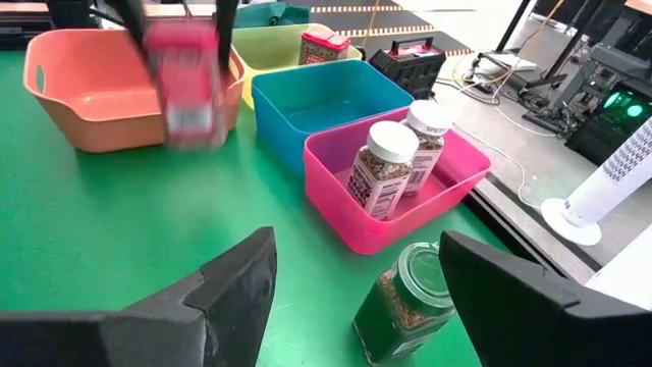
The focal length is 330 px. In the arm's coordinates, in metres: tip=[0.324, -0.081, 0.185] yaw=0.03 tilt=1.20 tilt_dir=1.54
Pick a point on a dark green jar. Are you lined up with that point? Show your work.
Dark green jar: at (406, 302)
Going straight down, the gripper lands: below the image
Gap right in the image ≈ 0.053 m
Gap up in the image ≈ 0.034 m
Image right, in the arm's axes = (cos(yaw), sin(yaw)) = (cos(0.03), sin(0.03)) = (1.000, 0.030)
Image up, in the arm's axes = (-sin(yaw), cos(yaw)) = (-0.030, 1.000)
Move = gap right · image right + gap up · image up = 0.053 · (1.000, 0.030) + 0.034 · (-0.030, 1.000) = (0.052, 0.036) m
Target = tip + move = (0.324, -0.081) + (0.052, 0.036) = (0.376, -0.045) m
Length of the move = √(0.052² + 0.036²) = 0.063 m
Lined up (within 0.02 m)? 0.063 ≥ 0.02, so no
